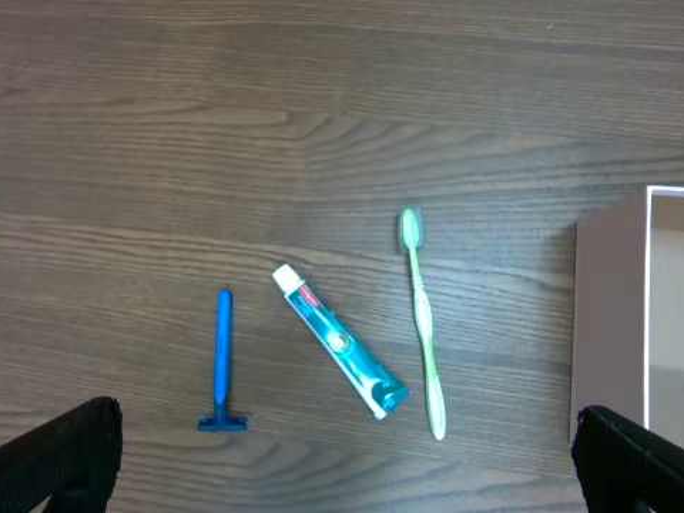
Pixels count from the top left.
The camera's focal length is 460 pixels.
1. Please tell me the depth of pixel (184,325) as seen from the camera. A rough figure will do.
40 cm
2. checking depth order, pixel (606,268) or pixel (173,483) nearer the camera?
Pixel (606,268)
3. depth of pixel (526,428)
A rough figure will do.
37 cm
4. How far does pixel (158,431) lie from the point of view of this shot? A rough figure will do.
39 cm
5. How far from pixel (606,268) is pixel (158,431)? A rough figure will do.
37 cm
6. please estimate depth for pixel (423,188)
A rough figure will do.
40 cm
